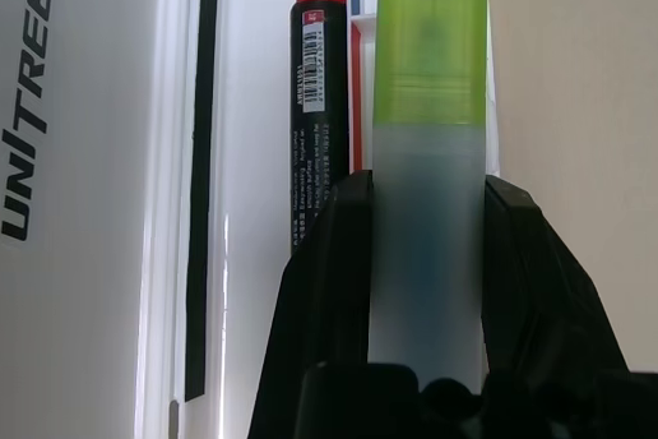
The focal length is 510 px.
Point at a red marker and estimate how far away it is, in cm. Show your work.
Position in the image: (319, 132)
Opposite edges: (290, 120), (347, 120)
Size in the image = 347 − 290 = 57 px
True size ≈ 1.7 cm
Depth = focal length × true size ÷ size in the image = 510 × 1.7 ÷ 57 = 15.2 cm
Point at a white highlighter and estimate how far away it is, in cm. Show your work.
Position in the image: (427, 118)
Opposite edges: (374, 183), (484, 185)
Size in the image = √((484 − 374)² + (185 − 183)²) = 110 px
True size ≈ 2.4 cm
Depth = focal length × true size ÷ size in the image = 510 × 2.4 ÷ 110 = 11.1 cm
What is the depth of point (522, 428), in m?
0.057
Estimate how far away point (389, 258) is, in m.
0.105
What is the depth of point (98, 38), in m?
0.122
